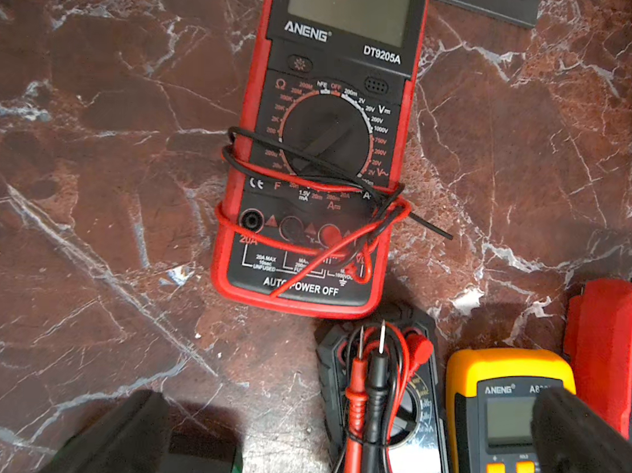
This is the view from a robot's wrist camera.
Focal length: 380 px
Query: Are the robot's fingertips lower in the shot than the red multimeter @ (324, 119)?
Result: yes
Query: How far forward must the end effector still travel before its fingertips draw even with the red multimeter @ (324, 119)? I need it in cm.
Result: approx. 12.5 centimeters
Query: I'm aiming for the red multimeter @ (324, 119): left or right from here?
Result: left
